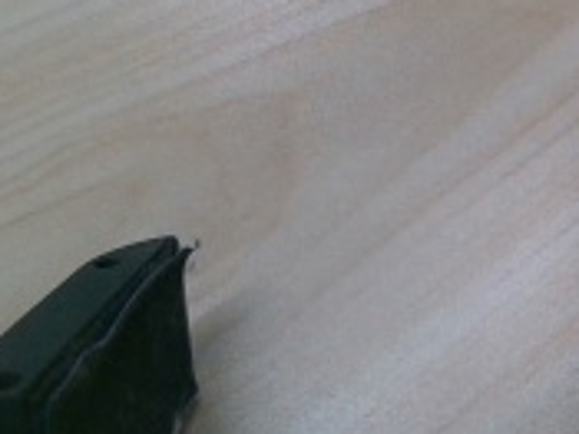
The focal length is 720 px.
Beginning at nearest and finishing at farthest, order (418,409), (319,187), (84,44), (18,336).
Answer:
1. (18,336)
2. (418,409)
3. (319,187)
4. (84,44)

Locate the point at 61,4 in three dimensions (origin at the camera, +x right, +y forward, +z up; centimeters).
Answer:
(-4.4, 14.9, 4.1)

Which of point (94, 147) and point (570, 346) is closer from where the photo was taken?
point (570, 346)

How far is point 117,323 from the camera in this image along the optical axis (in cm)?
7.4

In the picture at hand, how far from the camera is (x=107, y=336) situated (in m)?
0.07

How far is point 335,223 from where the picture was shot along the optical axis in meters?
0.12

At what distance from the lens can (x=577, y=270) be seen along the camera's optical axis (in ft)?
0.35

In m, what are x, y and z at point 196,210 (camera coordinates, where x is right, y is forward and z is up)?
(-0.015, 0.121, 0.001)

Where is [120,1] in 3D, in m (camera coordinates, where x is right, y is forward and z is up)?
(-0.032, 0.148, 0.042)

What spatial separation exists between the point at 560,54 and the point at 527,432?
7.1cm

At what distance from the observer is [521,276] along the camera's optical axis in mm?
108

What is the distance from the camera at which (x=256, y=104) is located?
13.1 centimetres

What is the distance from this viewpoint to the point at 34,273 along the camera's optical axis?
11.9cm

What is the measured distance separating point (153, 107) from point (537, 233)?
2.78 inches

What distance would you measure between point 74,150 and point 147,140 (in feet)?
0.04

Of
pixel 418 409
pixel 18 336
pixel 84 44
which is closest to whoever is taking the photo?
pixel 18 336

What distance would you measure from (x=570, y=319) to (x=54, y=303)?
7.1cm

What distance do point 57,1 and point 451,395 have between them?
0.353 feet

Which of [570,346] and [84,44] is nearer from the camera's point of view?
[570,346]

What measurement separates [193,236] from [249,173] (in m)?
0.01

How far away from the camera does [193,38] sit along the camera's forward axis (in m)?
0.14

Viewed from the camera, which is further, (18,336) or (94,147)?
(94,147)

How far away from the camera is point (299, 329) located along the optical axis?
108mm
